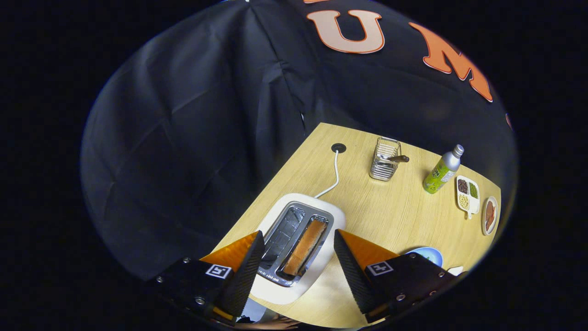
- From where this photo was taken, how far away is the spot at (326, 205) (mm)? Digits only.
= 226
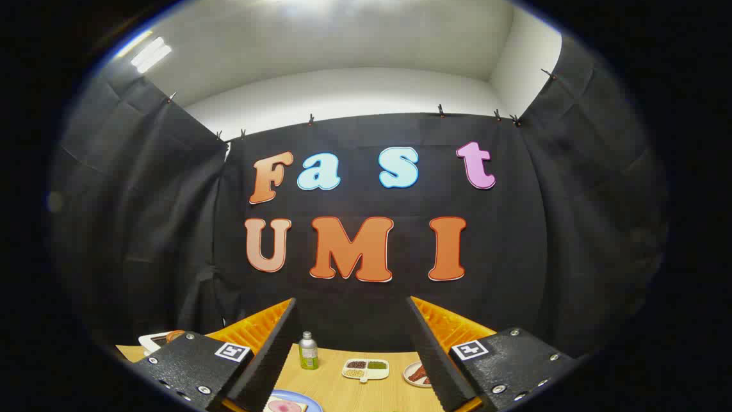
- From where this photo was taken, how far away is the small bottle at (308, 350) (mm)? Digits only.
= 506
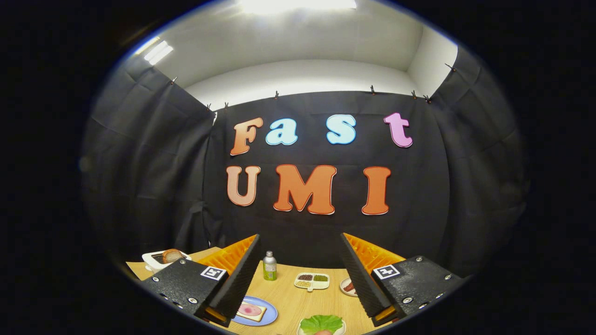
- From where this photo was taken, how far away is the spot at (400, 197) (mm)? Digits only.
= 757
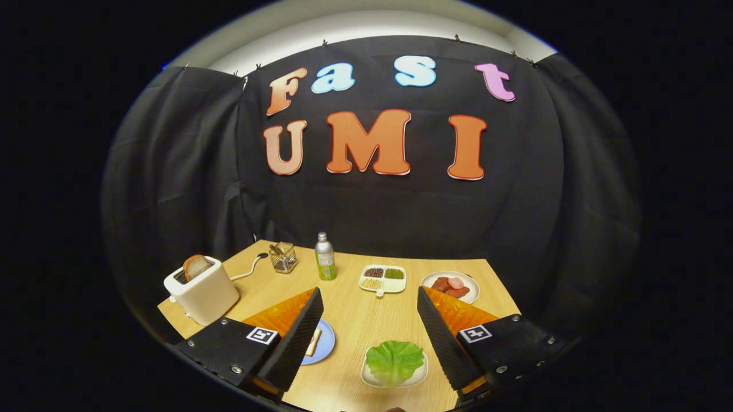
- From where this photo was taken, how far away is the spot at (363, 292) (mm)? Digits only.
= 564
